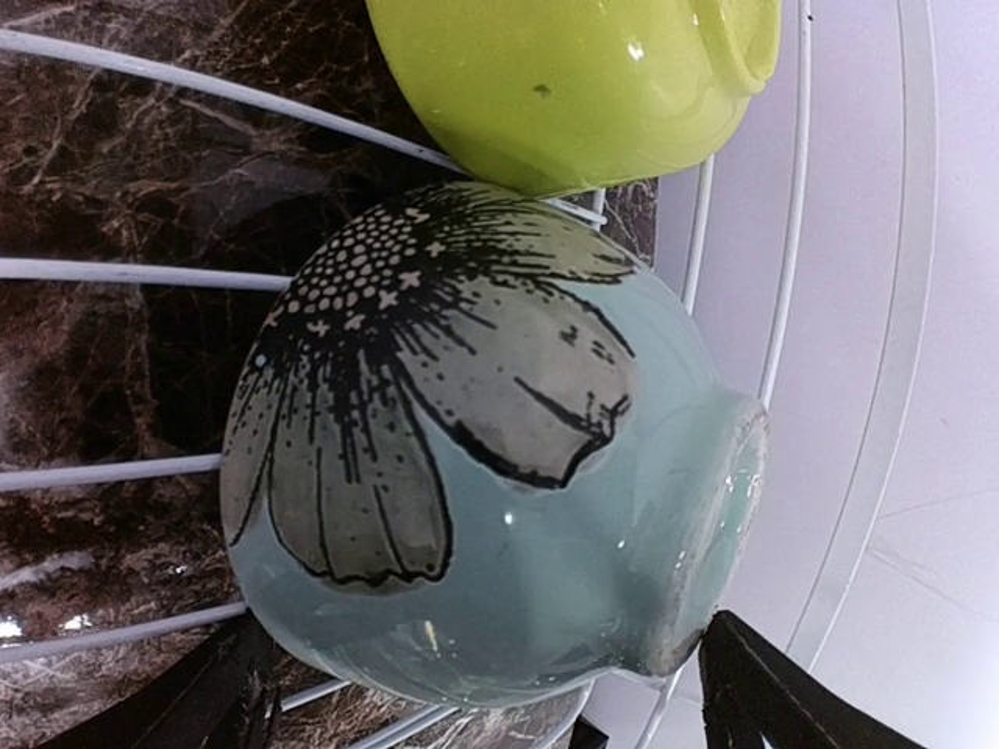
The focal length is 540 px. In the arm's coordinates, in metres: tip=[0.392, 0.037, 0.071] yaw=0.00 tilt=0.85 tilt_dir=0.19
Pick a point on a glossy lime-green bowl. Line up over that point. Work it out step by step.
Glossy lime-green bowl: at (553, 97)
Where the gripper would land: (321, 532)
Offset right in the picture ~ 0.023 m
Offset up in the picture ~ 0.099 m
Picture right, in the arm's axes = (cos(yaw), sin(yaw)) = (cos(0.00), sin(0.00)) = (1.000, 0.000)
Picture up, in the arm's axes = (-sin(yaw), cos(yaw)) = (0.000, 1.000)
Move = offset right * picture right + offset up * picture up = 0.023 * (1.000, 0.000) + 0.099 * (0.000, 1.000) = (0.023, 0.099) m
Goal = tip + move = (0.392, 0.037) + (0.023, 0.099) = (0.415, 0.136) m
Length of the move = sqrt(0.023**2 + 0.099**2) = 0.102 m
Lined up before moving (within 0.02 m)? 0.102 >= 0.02, so no
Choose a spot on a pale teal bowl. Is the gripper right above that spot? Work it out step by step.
Pale teal bowl: at (494, 459)
Where the gripper would land: (321, 532)
Offset right in the picture ~ -0.009 m (measured in the arm's xy plane; from this camera angle, the point appears right of the landing spot)
Offset up in the picture ~ 0.048 m
Picture right, in the arm's axes = (cos(yaw), sin(yaw)) = (cos(0.00), sin(0.00)) = (1.000, 0.000)
Picture up, in the arm's axes = (-sin(yaw), cos(yaw)) = (0.000, 1.000)
Move = offset right * picture right + offset up * picture up = -0.009 * (1.000, 0.000) + 0.048 * (0.000, 1.000) = (-0.009, 0.048) m
Goal = tip + move = (0.392, 0.037) + (-0.009, 0.048) = (0.383, 0.085) m
Length of the move = sqrt((-0.009)**2 + 0.048**2) = 0.049 m
Lined up (within 0.02 m)? 0.049 >= 0.02, so no
